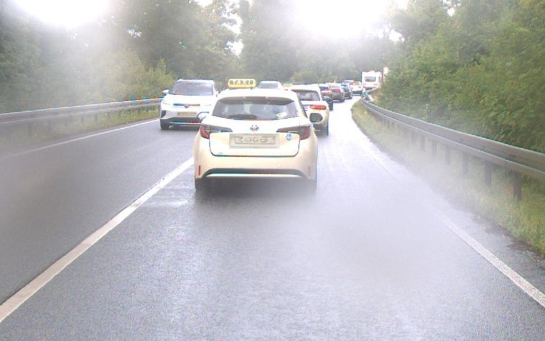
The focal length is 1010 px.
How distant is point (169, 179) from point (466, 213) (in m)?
5.65

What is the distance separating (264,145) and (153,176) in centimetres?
409

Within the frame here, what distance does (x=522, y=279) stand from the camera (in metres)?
8.18

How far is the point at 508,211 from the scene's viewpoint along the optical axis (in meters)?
11.4

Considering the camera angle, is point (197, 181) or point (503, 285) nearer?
point (503, 285)

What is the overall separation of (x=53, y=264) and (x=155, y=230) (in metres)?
1.95

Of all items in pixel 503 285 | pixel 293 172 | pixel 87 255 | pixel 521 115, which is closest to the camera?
pixel 503 285

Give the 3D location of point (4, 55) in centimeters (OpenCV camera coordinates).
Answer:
(-933, -380, 3514)

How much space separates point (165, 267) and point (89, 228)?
243 centimetres

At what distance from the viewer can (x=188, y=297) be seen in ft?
24.3

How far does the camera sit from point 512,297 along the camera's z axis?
7517 mm

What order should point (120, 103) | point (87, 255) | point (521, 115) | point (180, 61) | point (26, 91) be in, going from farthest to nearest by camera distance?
point (180, 61), point (120, 103), point (26, 91), point (521, 115), point (87, 255)

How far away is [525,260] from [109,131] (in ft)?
74.4

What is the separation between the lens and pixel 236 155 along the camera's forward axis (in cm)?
1348

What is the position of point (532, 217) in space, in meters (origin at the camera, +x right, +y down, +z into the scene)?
(2.79, 0.48, 10.86)

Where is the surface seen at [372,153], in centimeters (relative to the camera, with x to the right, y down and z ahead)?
(227, -36, 2304)

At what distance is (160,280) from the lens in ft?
26.4

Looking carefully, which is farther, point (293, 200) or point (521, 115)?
point (521, 115)

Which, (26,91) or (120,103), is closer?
(26,91)

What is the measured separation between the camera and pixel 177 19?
68.6m

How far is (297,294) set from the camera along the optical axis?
7527 mm

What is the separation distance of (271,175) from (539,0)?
9344 millimetres

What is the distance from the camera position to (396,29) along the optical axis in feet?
229
